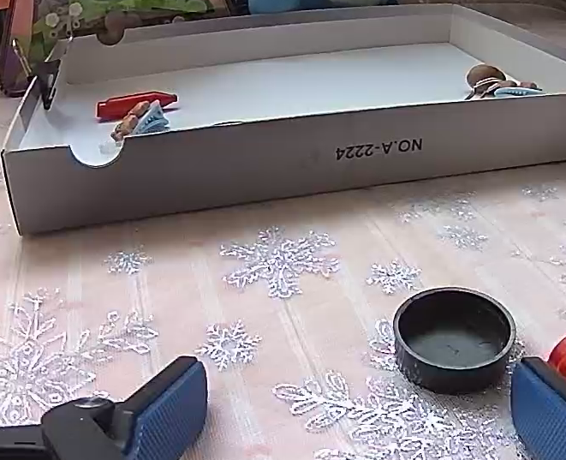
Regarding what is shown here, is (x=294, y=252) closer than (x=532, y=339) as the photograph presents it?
No

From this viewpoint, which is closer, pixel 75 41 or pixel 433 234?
pixel 433 234

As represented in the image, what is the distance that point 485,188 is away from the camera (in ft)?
0.84

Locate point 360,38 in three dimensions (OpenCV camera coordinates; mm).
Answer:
(55, -141, 455)

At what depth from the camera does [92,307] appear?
19.8 cm

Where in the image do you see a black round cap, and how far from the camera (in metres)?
[455, 339], 0.171 metres

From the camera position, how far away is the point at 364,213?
241mm

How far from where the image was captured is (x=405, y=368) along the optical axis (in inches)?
6.46

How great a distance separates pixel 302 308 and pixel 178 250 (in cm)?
5.5

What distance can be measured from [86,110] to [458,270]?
0.808ft

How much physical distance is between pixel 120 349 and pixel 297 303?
56 mm

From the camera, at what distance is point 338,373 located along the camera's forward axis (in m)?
0.17

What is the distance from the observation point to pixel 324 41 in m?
0.45

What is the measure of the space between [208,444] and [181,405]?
2.0 cm

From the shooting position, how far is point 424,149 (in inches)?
10.13

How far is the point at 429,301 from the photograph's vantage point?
0.18 m

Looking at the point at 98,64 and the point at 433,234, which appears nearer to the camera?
the point at 433,234

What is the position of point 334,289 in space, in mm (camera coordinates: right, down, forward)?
(16, 19, 202)

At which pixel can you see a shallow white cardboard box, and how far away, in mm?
[325,160], 249 mm
